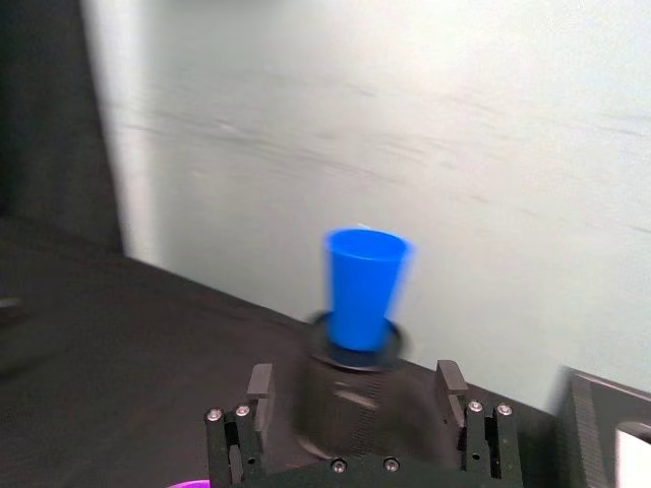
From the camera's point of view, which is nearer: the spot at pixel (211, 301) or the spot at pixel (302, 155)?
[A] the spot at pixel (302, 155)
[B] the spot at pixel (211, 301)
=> B
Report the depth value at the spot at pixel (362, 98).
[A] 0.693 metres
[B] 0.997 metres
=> A
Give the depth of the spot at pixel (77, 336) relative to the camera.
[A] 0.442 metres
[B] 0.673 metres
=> A
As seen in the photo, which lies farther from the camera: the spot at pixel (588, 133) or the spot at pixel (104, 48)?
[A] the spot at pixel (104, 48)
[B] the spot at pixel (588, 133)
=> A
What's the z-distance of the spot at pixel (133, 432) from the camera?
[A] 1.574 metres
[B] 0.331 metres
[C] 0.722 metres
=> B
